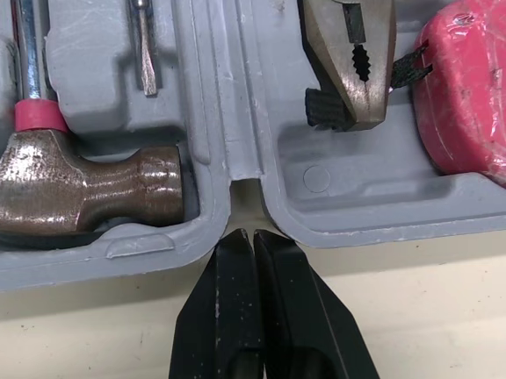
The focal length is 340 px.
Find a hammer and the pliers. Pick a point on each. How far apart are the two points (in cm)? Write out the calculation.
Hammer: pixel (76, 188), depth ~ 8.3 cm
Pliers: pixel (348, 61), depth ~ 9.2 cm
Difference across the image ~ 7.7 cm
Depth difference = 9.2 - 8.3 = 0.9 cm
Total distance = sqrt(difference across the image**2 + depth difference**2) = sqrt(7.7**2 + 0.9**2) = 7.8 cm
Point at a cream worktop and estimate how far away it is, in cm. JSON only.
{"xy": [59, 350], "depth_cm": 9.9}
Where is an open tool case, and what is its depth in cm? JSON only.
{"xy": [234, 131], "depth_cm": 8.5}
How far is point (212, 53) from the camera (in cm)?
8.6
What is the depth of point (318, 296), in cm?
7.0
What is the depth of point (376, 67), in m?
0.092
